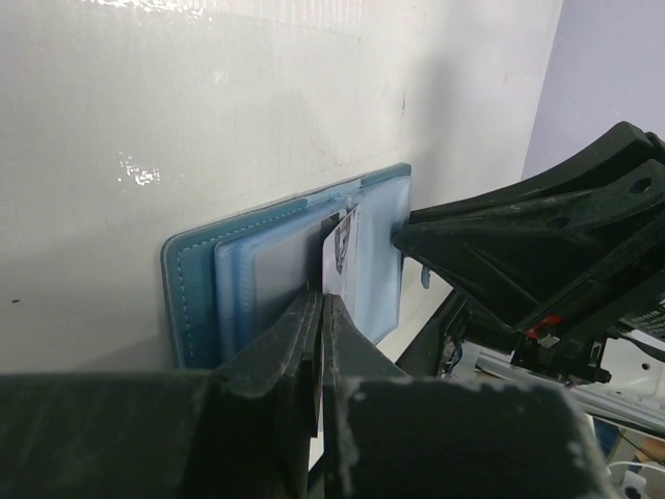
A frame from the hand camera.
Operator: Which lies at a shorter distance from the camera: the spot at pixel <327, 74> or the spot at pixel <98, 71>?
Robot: The spot at pixel <98, 71>.
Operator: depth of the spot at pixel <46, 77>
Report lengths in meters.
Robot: 0.073 meters.
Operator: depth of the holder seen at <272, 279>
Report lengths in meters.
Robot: 0.134 meters.
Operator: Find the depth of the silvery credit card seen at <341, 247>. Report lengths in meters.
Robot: 0.160 meters.
